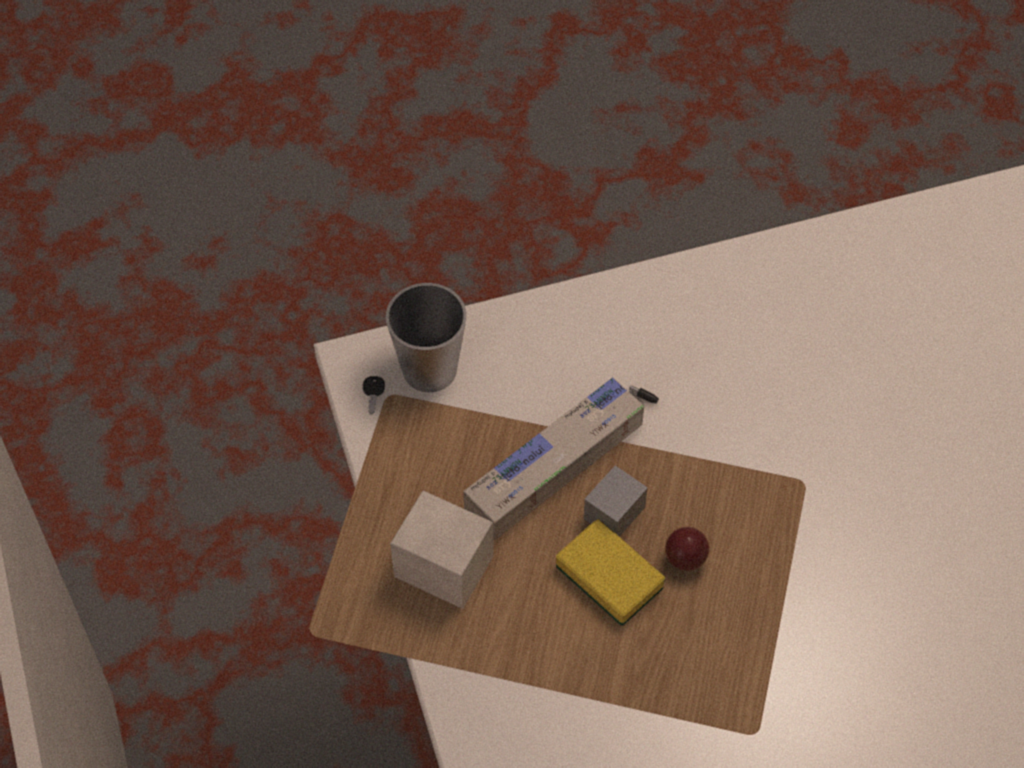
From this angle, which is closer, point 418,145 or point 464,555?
point 464,555

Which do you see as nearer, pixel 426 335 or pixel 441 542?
pixel 441 542

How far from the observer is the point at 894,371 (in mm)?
2035

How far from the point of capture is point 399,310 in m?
1.982

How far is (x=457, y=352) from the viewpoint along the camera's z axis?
1.977 m

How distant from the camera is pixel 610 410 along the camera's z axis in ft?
6.450

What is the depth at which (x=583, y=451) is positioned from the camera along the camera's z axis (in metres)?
1.941

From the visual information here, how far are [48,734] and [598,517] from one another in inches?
21.87

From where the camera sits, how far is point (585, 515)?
6.345 feet

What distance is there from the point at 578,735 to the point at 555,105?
5.025 feet

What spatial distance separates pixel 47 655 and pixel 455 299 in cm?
53.7

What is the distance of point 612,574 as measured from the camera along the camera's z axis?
1883 millimetres

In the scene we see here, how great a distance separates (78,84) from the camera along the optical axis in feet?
10.399

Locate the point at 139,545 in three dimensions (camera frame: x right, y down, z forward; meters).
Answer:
(-0.516, 0.224, 2.722)

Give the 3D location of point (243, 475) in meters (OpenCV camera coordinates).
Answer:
(-0.380, 0.130, 2.781)

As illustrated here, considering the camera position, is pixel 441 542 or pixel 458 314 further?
pixel 458 314

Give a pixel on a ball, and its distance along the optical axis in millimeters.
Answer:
(687, 548), 1879 millimeters

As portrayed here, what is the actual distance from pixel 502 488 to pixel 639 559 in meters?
0.151

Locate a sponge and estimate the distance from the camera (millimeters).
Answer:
(610, 572), 1884 millimeters
